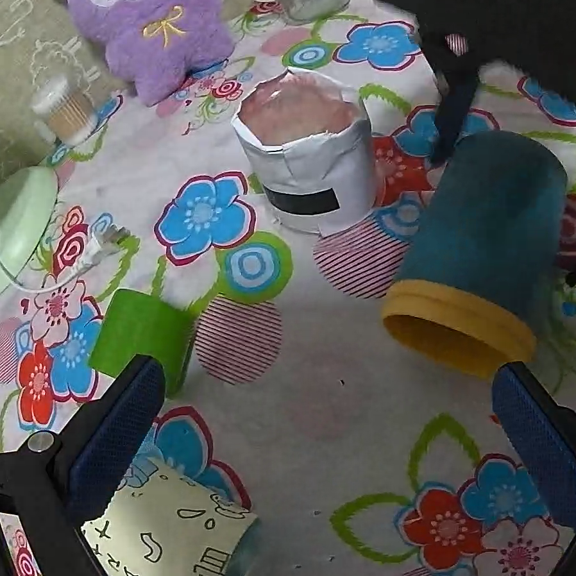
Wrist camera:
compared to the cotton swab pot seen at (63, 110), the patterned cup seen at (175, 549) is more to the right in this shot.
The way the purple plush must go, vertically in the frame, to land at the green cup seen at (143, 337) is down.
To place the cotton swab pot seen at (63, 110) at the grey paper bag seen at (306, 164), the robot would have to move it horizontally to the right in the image.
